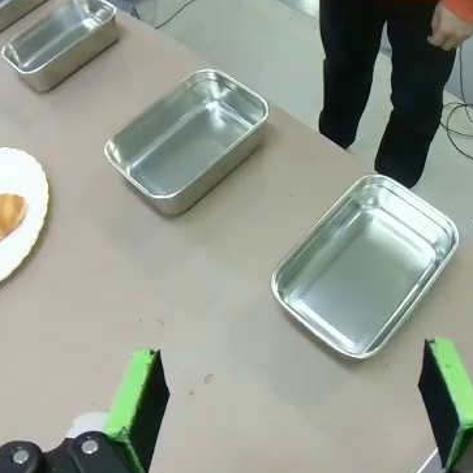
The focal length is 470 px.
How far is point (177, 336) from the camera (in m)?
0.481
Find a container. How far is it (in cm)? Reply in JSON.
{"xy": [356, 276], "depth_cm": 50.6}
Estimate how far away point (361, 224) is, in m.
0.531
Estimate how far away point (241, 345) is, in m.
0.475
